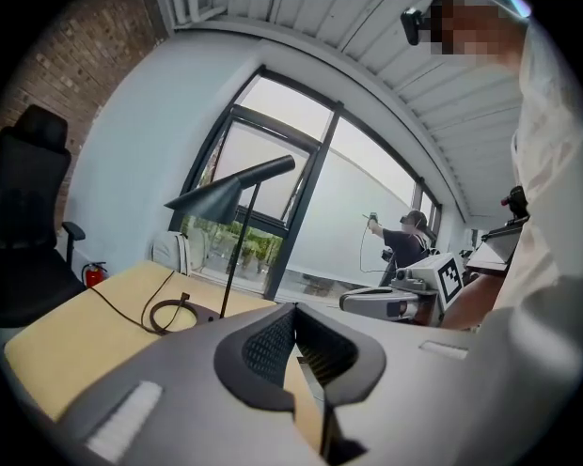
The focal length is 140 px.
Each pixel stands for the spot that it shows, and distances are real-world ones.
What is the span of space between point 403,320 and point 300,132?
1408mm

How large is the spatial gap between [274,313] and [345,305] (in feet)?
0.381

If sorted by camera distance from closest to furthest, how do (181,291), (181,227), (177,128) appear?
(181,291)
(177,128)
(181,227)

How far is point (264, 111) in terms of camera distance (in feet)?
3.617

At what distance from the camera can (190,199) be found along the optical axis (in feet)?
0.792

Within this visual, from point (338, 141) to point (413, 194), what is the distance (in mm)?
1501

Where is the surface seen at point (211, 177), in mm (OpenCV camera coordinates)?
(-740, -515, 1156)

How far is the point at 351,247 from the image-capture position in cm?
147.9

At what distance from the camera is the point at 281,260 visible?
3.810ft

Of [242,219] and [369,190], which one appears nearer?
[242,219]

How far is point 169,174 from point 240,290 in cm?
103.7

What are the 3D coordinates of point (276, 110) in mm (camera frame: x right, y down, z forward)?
(-145, -1205, 1130)

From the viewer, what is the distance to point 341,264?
146.7cm

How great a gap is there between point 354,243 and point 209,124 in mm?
1756

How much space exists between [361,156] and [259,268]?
1.623 metres

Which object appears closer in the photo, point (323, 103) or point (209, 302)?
point (209, 302)

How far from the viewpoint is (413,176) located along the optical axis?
1.670m

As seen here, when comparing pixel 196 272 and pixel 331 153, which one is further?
pixel 331 153

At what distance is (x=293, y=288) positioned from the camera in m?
1.339

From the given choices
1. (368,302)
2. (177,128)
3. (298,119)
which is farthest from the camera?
(298,119)

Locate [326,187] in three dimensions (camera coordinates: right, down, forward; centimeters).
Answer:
(34.3, -44.5, 132.0)

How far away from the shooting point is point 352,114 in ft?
4.193

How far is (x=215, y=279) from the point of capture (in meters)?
1.156
